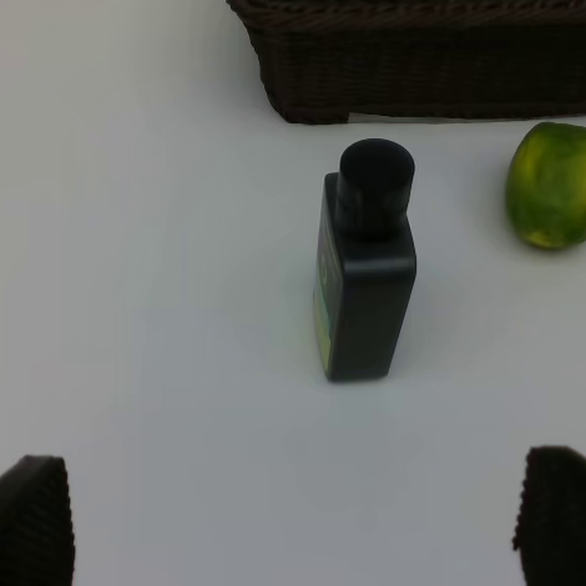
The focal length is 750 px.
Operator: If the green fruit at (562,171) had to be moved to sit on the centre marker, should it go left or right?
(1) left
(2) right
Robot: (1) left
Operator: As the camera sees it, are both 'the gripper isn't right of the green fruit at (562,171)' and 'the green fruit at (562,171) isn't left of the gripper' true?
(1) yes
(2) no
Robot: (1) yes
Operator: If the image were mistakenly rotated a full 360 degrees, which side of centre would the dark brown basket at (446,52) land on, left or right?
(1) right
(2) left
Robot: (1) right
